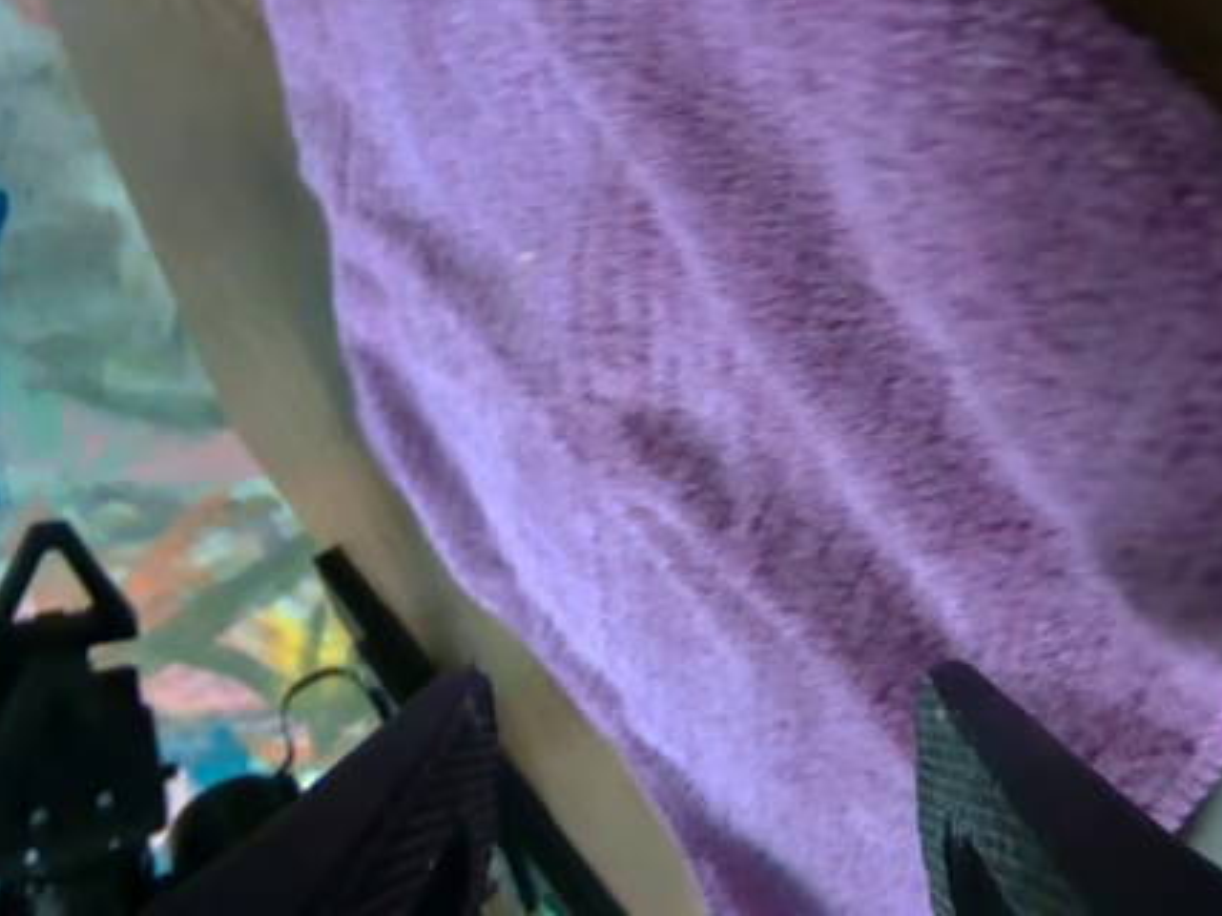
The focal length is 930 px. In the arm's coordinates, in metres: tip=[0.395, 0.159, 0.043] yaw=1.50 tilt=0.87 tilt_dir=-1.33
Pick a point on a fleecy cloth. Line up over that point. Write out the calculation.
Fleecy cloth: at (865, 344)
Going straight down, the gripper lands at: (1003, 496)
Offset right in the image ≈ -0.025 m
Offset up in the image ≈ 0.011 m
Image right, in the arm's axes = (cos(yaw), sin(yaw)) = (cos(1.50), sin(1.50)) = (0.071, 0.997)
Image up, in the arm's axes = (-sin(yaw), cos(yaw)) = (-0.997, 0.071)
Move = offset right * image right + offset up * image up = -0.025 * (0.071, 0.997) + 0.011 * (-0.997, 0.071) = (-0.013, -0.024) m
Target = tip + move = (0.395, 0.159) + (-0.013, -0.024) = (0.382, 0.135) m
Length of the move = sqrt((-0.013)^2 + (-0.024)^2) = 0.027 m
Lined up before moving (within 0.02 m)? 0.027 >= 0.02, so no
